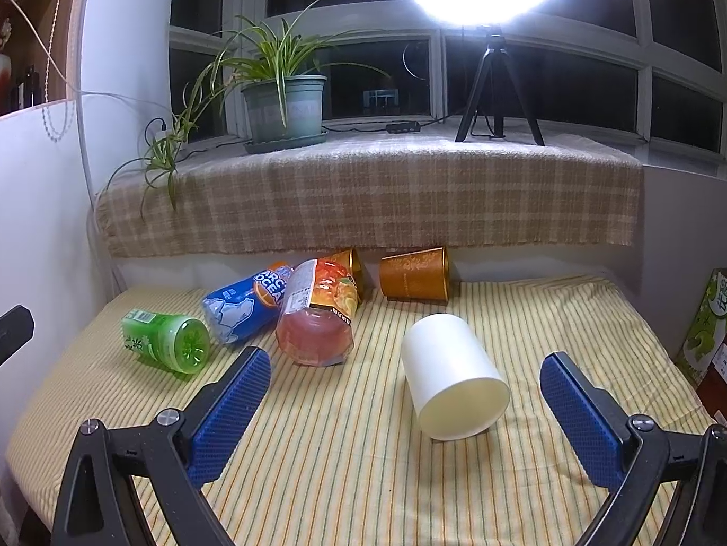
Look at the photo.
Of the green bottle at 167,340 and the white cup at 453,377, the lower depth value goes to the white cup.
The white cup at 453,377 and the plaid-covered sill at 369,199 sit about 266 mm from each other.
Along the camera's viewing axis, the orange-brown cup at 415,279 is 418 mm out.
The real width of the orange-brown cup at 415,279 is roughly 92 mm.
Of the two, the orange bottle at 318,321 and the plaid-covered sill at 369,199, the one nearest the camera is the orange bottle.
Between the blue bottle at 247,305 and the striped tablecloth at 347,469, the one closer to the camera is the striped tablecloth.
